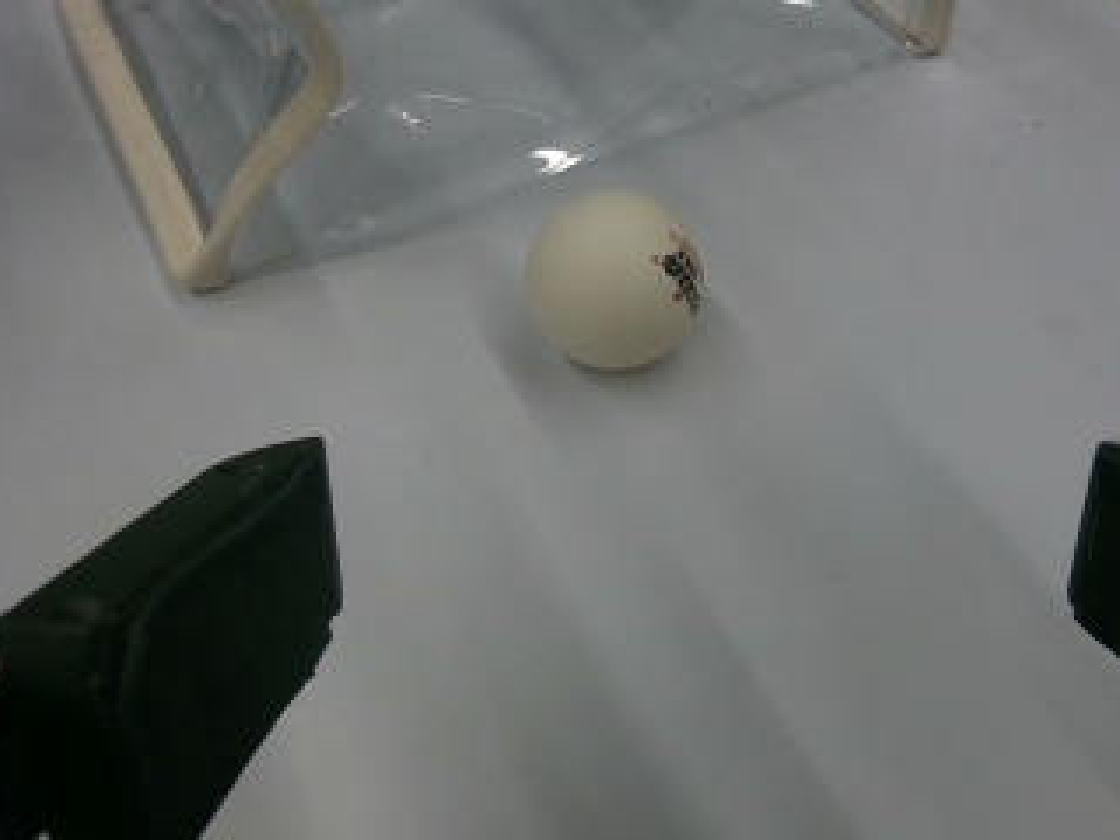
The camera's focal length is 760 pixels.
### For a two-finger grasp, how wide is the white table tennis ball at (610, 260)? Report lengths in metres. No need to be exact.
0.04

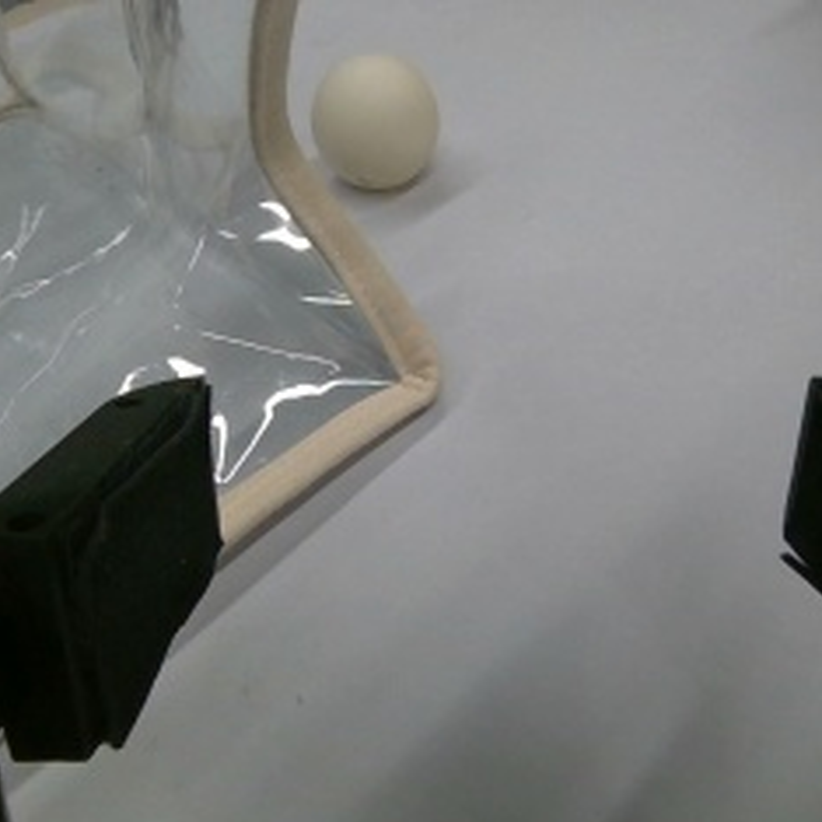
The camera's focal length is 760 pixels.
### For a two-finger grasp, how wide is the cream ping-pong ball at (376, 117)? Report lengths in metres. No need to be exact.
0.04

